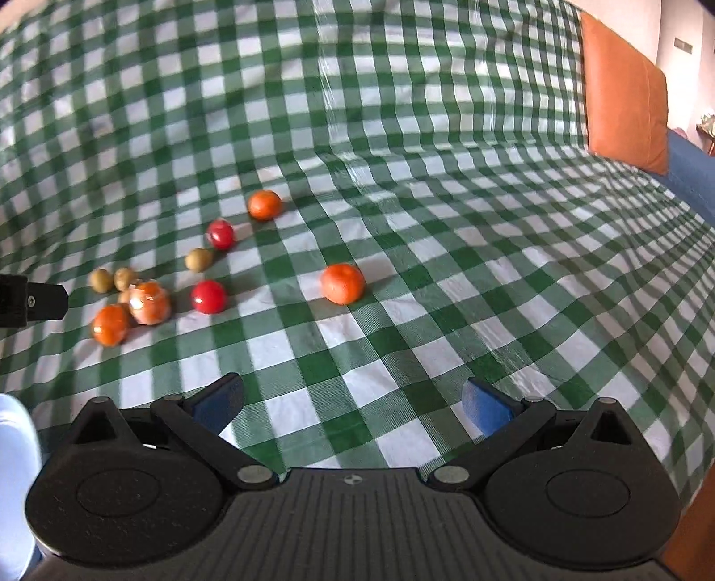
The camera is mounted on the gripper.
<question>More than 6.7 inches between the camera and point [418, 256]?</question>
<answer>yes</answer>
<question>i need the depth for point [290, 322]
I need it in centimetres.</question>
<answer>26.9</answer>
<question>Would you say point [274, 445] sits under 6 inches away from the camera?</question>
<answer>no</answer>
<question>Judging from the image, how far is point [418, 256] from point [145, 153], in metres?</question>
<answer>0.398</answer>
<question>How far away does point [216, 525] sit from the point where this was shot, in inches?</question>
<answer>1.7</answer>
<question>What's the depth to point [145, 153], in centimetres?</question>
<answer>37.4</answer>
